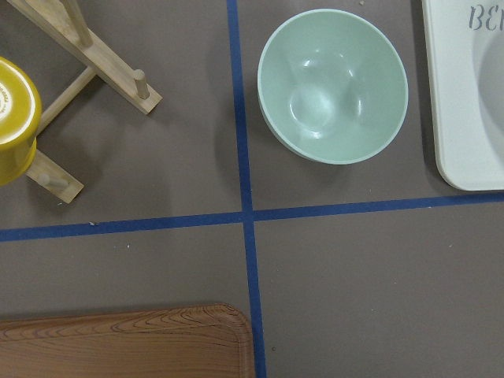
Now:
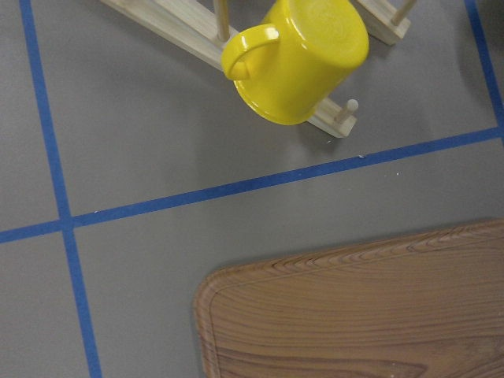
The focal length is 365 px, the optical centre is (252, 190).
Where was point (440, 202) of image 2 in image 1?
[167, 281]
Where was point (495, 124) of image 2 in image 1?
[239, 209]
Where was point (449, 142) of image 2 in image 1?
[189, 220]
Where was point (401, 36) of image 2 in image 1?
[148, 109]
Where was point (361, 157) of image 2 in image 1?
[93, 224]
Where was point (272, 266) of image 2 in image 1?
out of view
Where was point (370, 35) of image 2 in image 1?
[129, 102]
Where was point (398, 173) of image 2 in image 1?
[128, 246]
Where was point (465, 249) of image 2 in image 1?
[175, 334]
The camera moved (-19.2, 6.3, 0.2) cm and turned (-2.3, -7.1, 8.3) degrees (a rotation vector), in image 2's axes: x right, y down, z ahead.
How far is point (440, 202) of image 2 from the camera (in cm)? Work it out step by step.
Same point in image 1: (167, 281)
Lens distortion: small
With the camera's turn undone = (167, 281) rotated by (2.3, 7.1, -8.3) degrees = (226, 272)
Disparity in x = 226 - 440 = -214 px
Pixels from centre = 226 - 252 = -26 px
Depth = (focal length × move right - pixels from centre × move ahead) / disparity = (365 × (-19.2) - (-26) × 0.2) / (-214) = (-7008 - (-5.2)) / (-214) = -7002.8 / (-214) = 32.7 cm
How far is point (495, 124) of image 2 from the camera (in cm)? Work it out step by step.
Same point in image 1: (239, 209)
Lens distortion: small
With the camera's turn undone = (239, 209) rotated by (2.3, 7.1, -8.3) degrees = (286, 193)
Disparity in x = 286 - 495 = -209 px
Pixels from centre = 286 - 252 = 34 px
Depth = (focal length × move right - pixels from centre × move ahead) / disparity = (365 × (-19.2) - 34 × 0.2) / (-209) = (-7008 - 6.8) / (-209) = -7014.8 / (-209) = 33.6 cm
